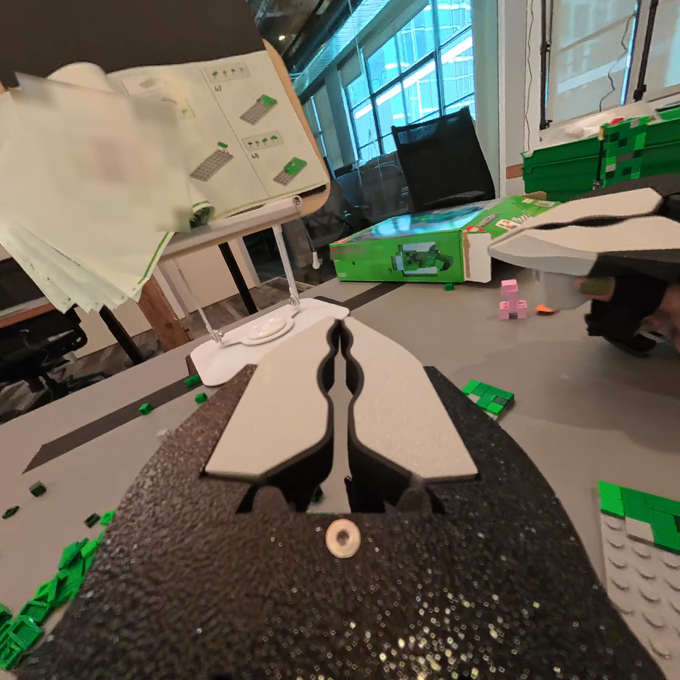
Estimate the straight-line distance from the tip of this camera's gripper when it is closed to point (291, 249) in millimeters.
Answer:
3986

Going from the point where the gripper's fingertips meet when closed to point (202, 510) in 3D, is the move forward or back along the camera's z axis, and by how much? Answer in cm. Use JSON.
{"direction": "back", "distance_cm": 8.7}

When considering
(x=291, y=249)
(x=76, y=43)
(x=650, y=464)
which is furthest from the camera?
(x=291, y=249)

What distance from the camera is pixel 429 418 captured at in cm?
7.7

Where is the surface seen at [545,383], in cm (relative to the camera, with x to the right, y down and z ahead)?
(15.5, 3.3, 21.6)

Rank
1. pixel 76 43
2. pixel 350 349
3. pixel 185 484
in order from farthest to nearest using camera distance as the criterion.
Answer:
pixel 76 43 → pixel 350 349 → pixel 185 484

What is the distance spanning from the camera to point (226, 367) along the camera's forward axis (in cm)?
37.5

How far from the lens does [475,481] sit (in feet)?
0.207

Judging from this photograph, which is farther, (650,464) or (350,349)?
(650,464)

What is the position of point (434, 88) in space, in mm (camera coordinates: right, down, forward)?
(1423, -3785, 4286)

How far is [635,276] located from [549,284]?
0.126 feet

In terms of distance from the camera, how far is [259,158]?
36.8 centimetres

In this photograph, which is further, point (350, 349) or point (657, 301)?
point (657, 301)

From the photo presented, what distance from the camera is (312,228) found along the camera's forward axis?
128.37 inches

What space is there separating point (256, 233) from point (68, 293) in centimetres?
374.8

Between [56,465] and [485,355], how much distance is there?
0.438 meters

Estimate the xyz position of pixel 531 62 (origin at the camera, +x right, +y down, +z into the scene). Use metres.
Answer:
(2.112, -3.058, 3.148)

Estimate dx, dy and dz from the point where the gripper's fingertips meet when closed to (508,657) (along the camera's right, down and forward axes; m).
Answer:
(0.022, 0.051, -0.106)

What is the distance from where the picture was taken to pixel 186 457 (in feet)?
0.219

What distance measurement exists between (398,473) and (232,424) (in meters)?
0.043

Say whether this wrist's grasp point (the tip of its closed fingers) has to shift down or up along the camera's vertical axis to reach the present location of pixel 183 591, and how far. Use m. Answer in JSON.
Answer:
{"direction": "down", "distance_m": 0.047}

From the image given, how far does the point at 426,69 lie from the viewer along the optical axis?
13.974 feet

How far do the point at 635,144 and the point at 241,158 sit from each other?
47.1 cm

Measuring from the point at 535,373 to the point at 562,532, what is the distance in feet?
0.679

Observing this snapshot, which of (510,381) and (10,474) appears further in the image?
(10,474)

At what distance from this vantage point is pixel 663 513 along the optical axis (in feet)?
0.415

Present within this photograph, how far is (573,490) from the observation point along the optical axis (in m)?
0.149
